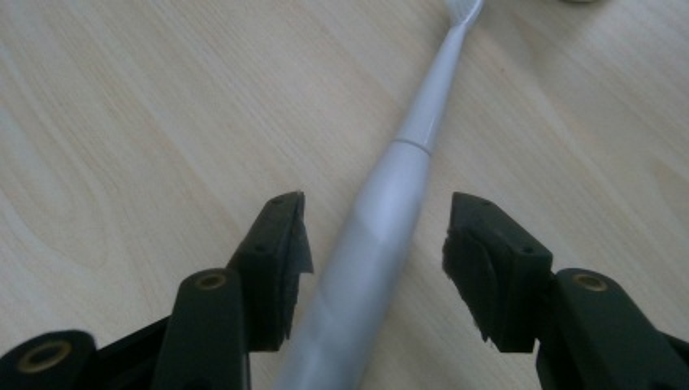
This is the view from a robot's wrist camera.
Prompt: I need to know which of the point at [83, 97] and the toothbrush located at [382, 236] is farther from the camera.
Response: point at [83, 97]

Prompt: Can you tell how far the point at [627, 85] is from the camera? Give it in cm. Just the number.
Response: 15.2

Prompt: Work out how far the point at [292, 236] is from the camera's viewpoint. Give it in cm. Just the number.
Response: 8.3

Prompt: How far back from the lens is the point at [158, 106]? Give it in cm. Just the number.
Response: 14.6

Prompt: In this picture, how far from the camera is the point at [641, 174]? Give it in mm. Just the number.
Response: 144

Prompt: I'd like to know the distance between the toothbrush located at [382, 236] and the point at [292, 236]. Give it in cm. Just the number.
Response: 4.7

